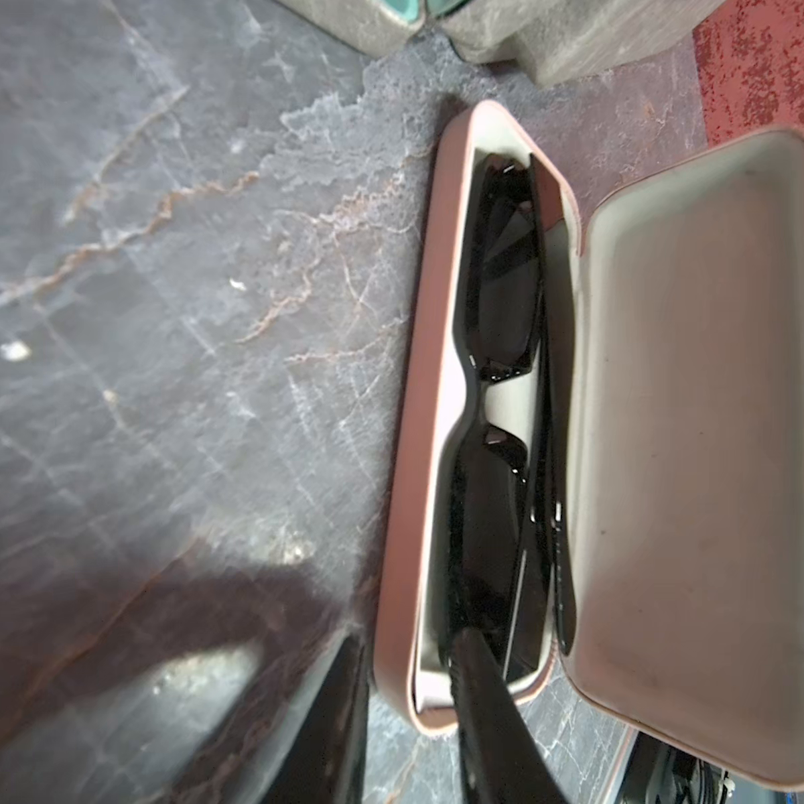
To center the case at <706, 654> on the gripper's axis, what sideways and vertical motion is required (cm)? Right 8.2 cm and down 2.9 cm.
